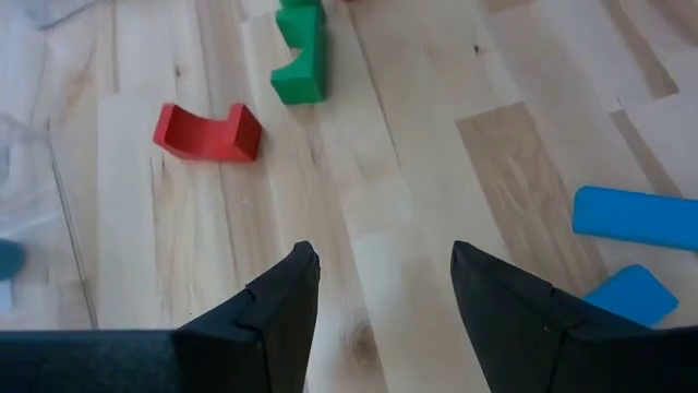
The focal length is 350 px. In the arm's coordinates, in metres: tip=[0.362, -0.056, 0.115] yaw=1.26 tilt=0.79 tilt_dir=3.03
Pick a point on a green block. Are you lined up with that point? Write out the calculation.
Green block: pixel (299, 83)
Spot straight below the gripper: (407, 305)
Offset right in the image ≈ -0.058 m
Offset up in the image ≈ 0.137 m
Image right, in the arm's axes = (cos(yaw), sin(yaw)) = (cos(1.26), sin(1.26)) = (0.306, 0.952)
Image up, in the arm's axes = (-sin(yaw), cos(yaw)) = (-0.952, 0.306)
Move = offset right × image right + offset up × image up = -0.058 × (0.306, 0.952) + 0.137 × (-0.952, 0.306) = (-0.148, -0.013) m
New position = tip + move = (0.362, -0.056) + (-0.148, -0.013) = (0.214, -0.069) m
Length of the move = √((-0.148)² + (-0.013)²) = 0.149 m
Lined up (within 0.02 m)? 0.149 ≥ 0.02, so no
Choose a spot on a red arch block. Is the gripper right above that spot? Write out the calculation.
Red arch block: pixel (197, 138)
Spot straight below the gripper: (407, 305)
Offset right in the image ≈ -0.136 m
Offset up in the image ≈ 0.115 m
Image right, in the arm's axes = (cos(yaw), sin(yaw)) = (cos(1.26), sin(1.26)) = (0.306, 0.952)
Image up, in the arm's axes = (-sin(yaw), cos(yaw)) = (-0.952, 0.306)
Move = offset right × image right + offset up × image up = -0.136 × (0.306, 0.952) + 0.115 × (-0.952, 0.306) = (-0.151, -0.094) m
New position = tip + move = (0.362, -0.056) + (-0.151, -0.094) = (0.211, -0.150) m
Length of the move = √((-0.151)² + (-0.094)²) = 0.178 m
Lined up (within 0.02 m)? 0.178 ≥ 0.02, so no
